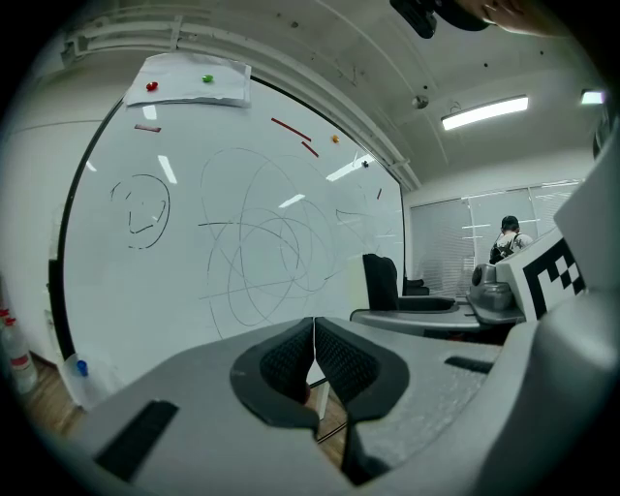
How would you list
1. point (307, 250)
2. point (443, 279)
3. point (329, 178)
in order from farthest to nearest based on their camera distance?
point (443, 279), point (329, 178), point (307, 250)

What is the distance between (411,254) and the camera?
8.303 feet

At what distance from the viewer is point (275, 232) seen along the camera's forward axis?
309 millimetres

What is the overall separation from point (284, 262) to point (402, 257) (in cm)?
68.7

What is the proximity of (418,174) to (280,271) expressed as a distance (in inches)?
133.95

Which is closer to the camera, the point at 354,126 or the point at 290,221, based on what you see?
the point at 290,221

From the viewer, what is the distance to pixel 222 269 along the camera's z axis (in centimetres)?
24.2

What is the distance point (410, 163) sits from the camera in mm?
2345

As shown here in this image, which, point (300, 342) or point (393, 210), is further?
point (393, 210)

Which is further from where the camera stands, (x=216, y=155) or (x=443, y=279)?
(x=443, y=279)

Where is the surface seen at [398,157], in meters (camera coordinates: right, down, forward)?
(1.293, -1.326, 1.771)

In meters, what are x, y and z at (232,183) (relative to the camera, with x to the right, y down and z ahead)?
(-0.157, -0.126, 0.257)

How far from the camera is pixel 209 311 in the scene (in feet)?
0.726

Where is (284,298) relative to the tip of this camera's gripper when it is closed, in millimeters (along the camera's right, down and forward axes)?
(-67, 62, 202)

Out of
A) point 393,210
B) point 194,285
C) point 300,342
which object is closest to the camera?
point 300,342

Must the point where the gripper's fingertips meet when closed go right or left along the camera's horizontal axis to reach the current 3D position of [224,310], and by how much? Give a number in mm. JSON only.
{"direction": "left", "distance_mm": 170}

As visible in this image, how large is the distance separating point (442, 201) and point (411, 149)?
3.644 ft

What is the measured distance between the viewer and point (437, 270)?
7.069ft

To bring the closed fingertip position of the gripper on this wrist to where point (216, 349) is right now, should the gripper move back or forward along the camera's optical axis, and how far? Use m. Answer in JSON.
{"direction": "back", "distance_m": 0.051}

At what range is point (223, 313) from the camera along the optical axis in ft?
0.772

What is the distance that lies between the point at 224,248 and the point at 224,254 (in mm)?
11

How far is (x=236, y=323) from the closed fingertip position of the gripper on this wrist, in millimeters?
226

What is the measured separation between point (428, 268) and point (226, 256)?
3.121m

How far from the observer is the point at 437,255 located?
2.178 metres

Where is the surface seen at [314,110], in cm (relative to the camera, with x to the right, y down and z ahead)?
(1.2, -47.9, 40.4)

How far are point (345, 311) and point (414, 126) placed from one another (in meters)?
3.326

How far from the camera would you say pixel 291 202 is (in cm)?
33.6
